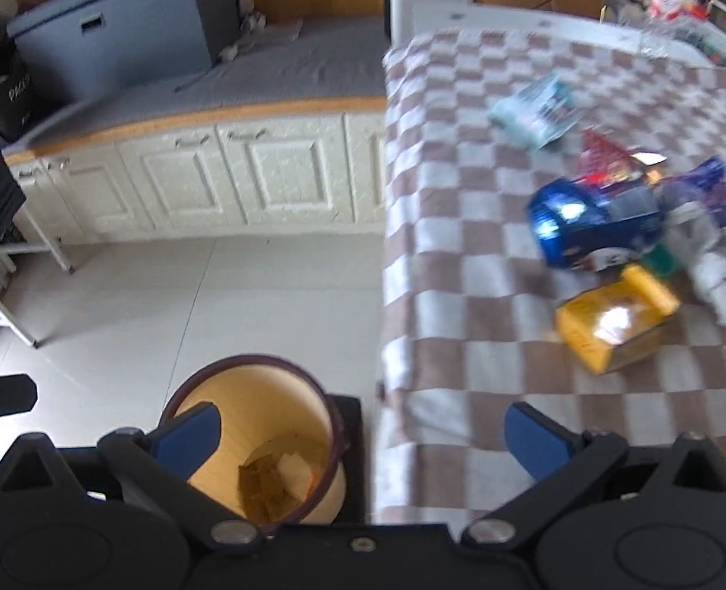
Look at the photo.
Estimate the distance between the camera and pixel [31, 475]. Roughly is fine.

~7 centimeters

Give the depth of pixel [89, 28] relative to the camera. Roughly is fine.

~94 centimeters

Find the distance between pixel [615, 464] and the camera. Roughly is fine.

~7 centimeters

Find the distance between pixel [396, 576] and the camera. Roughly is fine.

~5 centimeters

Any idea how far pixel [396, 576] is from pixel [306, 20]? Roughly is fine.

~157 centimeters

Which one is closer up, pixel [306, 20] or pixel [369, 416]?

Pixel [369, 416]

